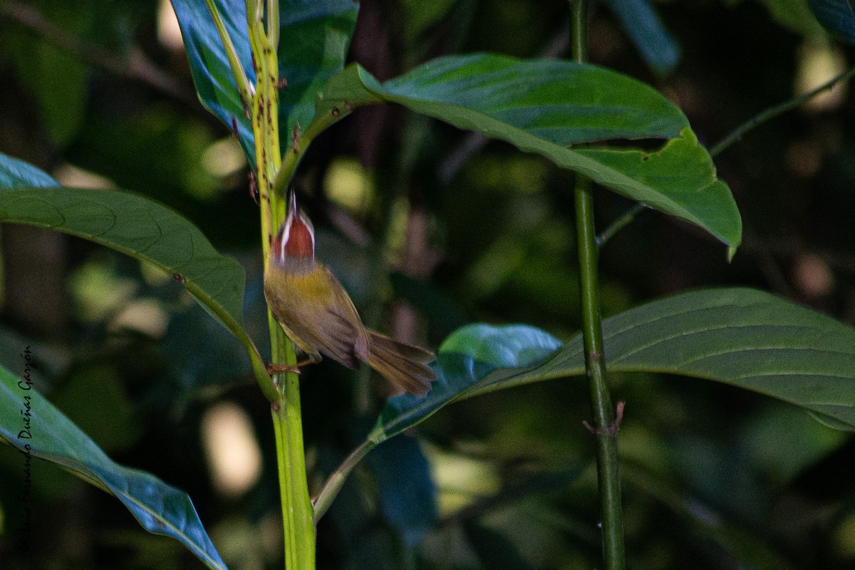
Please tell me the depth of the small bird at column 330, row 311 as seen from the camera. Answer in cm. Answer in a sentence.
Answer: Relative to the camera, the small bird at column 330, row 311 sits at a depth of 55.6 cm.
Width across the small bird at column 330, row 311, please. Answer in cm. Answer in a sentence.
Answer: The small bird at column 330, row 311 is roughly 4.6 cm across.
